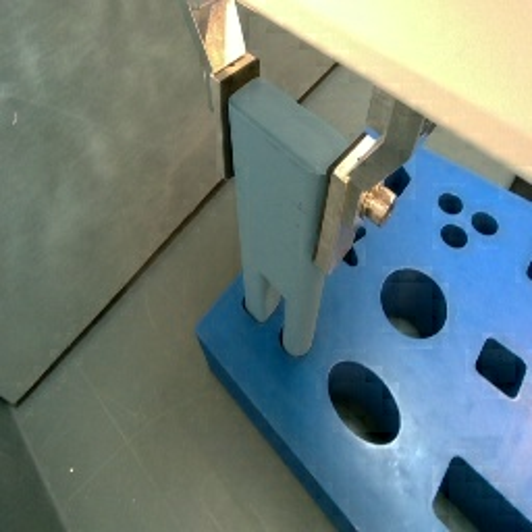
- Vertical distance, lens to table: 25.0 cm
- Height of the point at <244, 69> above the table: 18.4 cm
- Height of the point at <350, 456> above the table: 4.9 cm
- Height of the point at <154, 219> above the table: 2.2 cm
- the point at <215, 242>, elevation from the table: 0.0 cm
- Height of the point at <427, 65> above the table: 21.4 cm
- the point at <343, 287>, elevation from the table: 4.9 cm
